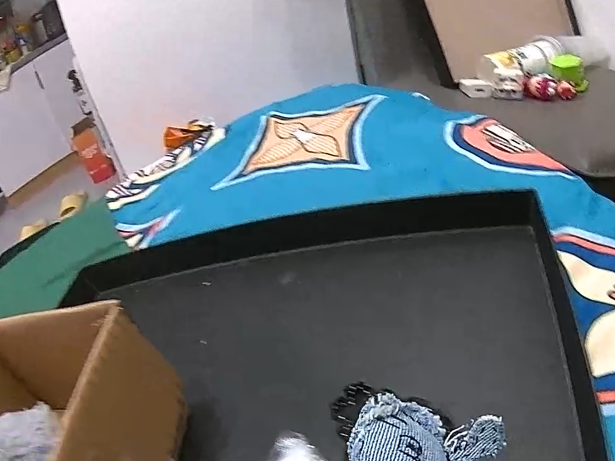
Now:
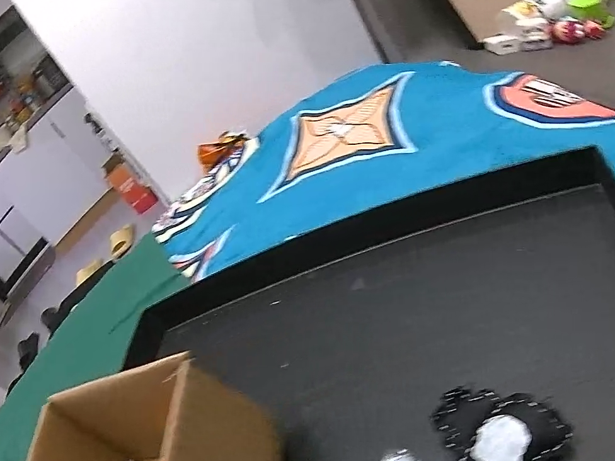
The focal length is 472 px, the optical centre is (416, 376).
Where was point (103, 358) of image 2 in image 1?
[33, 308]
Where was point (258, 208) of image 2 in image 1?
[210, 194]
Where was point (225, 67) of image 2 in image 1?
[212, 55]
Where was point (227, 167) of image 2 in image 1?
[190, 150]
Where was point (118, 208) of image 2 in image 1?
[75, 174]
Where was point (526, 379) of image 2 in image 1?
[424, 387]
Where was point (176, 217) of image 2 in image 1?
[131, 188]
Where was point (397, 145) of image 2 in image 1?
[353, 160]
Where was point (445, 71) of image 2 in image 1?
[415, 102]
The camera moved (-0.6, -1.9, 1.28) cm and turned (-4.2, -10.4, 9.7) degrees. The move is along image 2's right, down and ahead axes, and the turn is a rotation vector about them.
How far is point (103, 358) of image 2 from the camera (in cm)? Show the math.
Match in image 1: (33, 308)
Lens distortion: too large to triangulate
Estimated depth ≈ 43.9 cm
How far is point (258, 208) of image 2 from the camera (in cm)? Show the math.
Match in image 1: (210, 194)
Lens distortion: too large to triangulate
Estimated depth ≈ 45.0 cm
